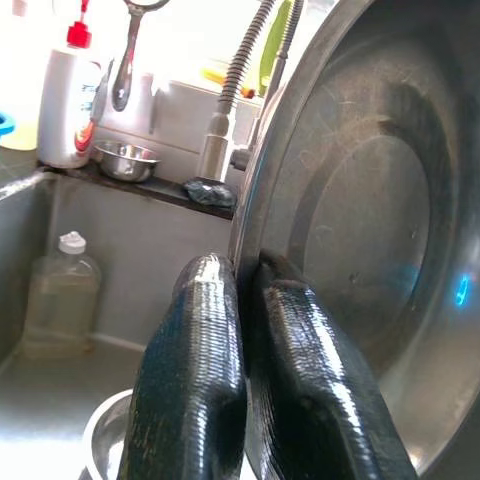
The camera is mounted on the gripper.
[request] In the image, should the small bottle move up or down to reach the bowl at (125,162)?
[reply] up
[request] Which way does the small bottle need to move, left or right, to be horizontally centred in the photo?
[reply] right
[request] Does the bowl at (125,162) measure over 2 inches across? Answer yes or no.
[reply] yes
[request] which way should the bowl at (125,162) move sideways to be horizontally centered in the image? one word please.
[reply] right
[request] Is the small bottle wider than a width of 1 inch? Answer yes or no.
[reply] yes
